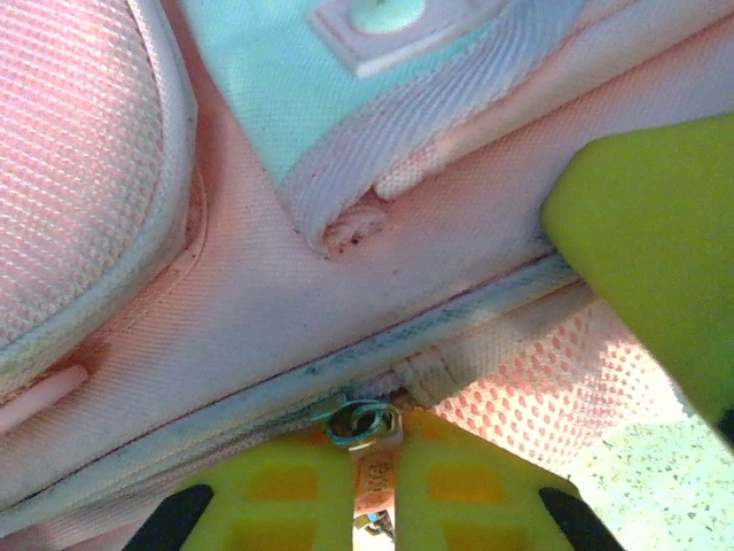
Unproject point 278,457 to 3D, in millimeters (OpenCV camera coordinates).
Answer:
(-14, 29, 72)

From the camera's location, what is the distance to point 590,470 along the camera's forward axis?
22.0 centimetres

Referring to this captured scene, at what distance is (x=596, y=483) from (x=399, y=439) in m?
0.195

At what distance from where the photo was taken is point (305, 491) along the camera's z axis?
63 mm

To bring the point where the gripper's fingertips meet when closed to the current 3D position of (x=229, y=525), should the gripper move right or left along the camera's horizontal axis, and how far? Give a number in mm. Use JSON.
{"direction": "left", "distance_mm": 19}

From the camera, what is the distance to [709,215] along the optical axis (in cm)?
5.1

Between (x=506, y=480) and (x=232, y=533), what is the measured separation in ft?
0.127

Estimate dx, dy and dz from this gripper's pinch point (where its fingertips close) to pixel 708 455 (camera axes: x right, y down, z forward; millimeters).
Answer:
(178, 60, 138)

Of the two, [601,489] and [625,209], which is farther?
[601,489]

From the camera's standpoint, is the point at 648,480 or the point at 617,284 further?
the point at 648,480

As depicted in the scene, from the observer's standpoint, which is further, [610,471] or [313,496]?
[610,471]

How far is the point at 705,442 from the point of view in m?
0.232

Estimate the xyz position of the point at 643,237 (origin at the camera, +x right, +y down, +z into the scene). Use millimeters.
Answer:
(36, -5, 57)

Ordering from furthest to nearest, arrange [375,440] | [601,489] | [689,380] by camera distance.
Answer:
[601,489] > [375,440] > [689,380]

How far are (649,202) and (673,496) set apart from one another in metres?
0.240

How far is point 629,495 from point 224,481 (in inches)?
9.21

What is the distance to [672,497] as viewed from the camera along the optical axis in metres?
0.226

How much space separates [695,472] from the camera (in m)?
0.229

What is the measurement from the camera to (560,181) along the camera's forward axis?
76 millimetres

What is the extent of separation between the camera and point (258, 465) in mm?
70

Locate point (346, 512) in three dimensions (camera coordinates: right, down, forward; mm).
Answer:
(-3, 31, 58)

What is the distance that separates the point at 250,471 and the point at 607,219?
6.4 cm

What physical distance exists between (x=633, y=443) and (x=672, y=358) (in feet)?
0.713

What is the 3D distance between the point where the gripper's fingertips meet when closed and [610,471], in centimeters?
18.8

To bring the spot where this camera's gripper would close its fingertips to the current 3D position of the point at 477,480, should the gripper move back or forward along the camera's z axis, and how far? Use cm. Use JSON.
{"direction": "back", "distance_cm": 2.6}

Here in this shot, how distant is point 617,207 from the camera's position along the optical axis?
6.2 centimetres

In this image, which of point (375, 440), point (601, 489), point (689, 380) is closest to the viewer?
point (689, 380)
